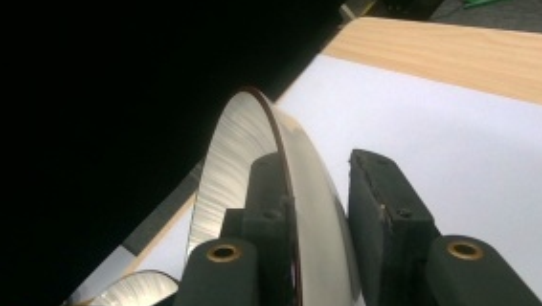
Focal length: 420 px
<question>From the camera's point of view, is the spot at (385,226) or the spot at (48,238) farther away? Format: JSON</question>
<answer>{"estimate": "spot at (48,238)"}</answer>
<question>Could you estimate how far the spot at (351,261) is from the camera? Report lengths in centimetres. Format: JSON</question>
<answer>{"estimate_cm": 8.6}</answer>
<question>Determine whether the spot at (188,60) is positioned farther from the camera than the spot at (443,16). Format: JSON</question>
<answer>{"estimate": false}</answer>
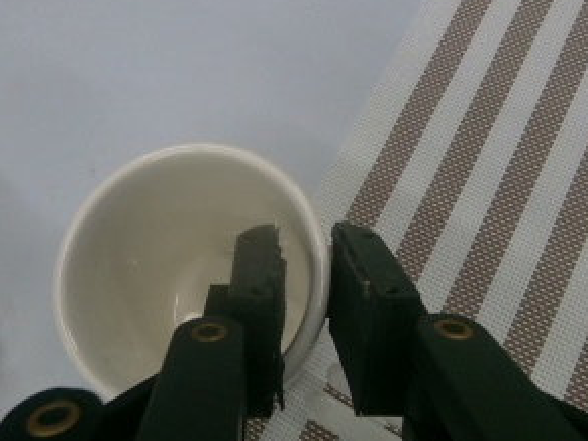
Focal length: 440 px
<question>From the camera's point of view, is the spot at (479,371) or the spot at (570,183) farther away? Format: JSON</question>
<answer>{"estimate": "spot at (570,183)"}</answer>
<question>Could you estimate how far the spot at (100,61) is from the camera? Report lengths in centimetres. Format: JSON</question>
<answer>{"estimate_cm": 19.9}</answer>
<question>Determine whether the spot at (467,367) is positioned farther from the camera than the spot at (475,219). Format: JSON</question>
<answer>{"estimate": false}</answer>
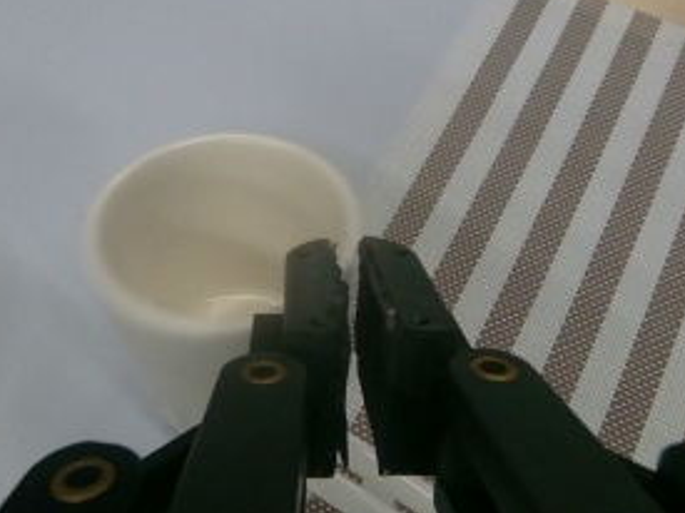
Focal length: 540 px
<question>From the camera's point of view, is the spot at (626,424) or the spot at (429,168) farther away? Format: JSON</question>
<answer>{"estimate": "spot at (429,168)"}</answer>
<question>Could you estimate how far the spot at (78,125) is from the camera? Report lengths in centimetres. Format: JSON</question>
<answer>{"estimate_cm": 21.1}</answer>
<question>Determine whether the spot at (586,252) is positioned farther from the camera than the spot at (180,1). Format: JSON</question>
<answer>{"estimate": false}</answer>
